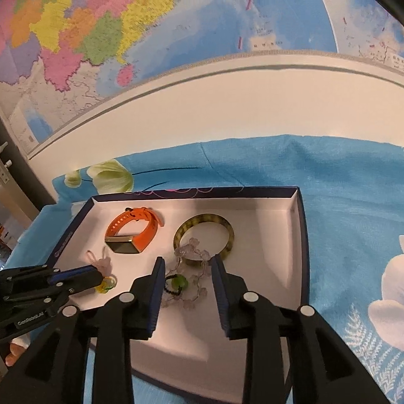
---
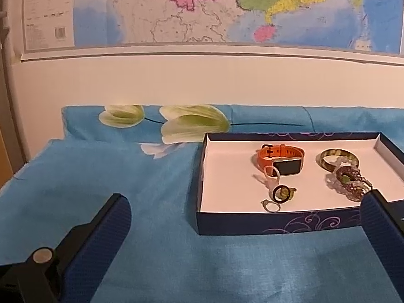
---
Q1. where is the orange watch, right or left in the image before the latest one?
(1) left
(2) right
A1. (1)

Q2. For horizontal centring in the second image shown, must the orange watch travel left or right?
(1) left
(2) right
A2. (1)

